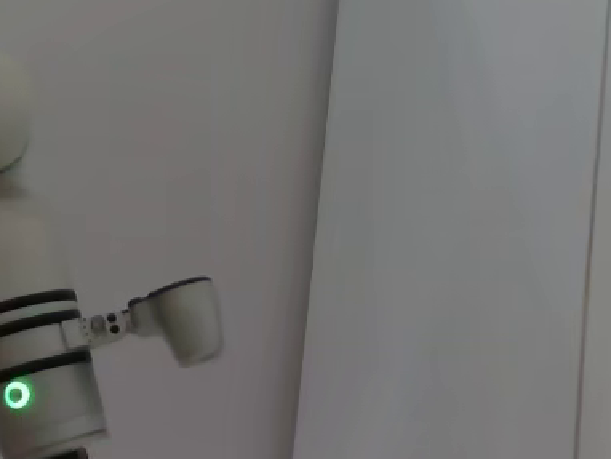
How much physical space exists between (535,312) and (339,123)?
0.353m

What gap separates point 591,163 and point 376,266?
27.4 centimetres

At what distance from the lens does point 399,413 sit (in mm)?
835

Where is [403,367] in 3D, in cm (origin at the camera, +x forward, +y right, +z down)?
(83.5, 8.5, 11.9)

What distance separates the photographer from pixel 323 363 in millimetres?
956

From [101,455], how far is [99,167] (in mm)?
274

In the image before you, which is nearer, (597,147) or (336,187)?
(597,147)

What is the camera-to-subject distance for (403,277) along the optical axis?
850mm

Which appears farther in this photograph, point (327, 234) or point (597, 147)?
point (327, 234)

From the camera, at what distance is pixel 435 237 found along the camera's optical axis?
815mm

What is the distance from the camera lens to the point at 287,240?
39.89 inches

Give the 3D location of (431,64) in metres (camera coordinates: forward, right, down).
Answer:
(0.846, 0.110, -0.144)

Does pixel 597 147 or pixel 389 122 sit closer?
pixel 597 147

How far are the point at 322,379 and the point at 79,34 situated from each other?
401 mm

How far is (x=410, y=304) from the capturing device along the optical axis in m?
0.838

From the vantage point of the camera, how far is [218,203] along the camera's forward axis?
97.4 cm

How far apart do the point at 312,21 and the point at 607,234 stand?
0.472m

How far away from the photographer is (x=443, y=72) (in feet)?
2.715

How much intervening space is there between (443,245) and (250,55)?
1.022ft

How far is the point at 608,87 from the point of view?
655 mm

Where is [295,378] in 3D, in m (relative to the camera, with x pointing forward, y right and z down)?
(1.023, -0.011, 0.158)
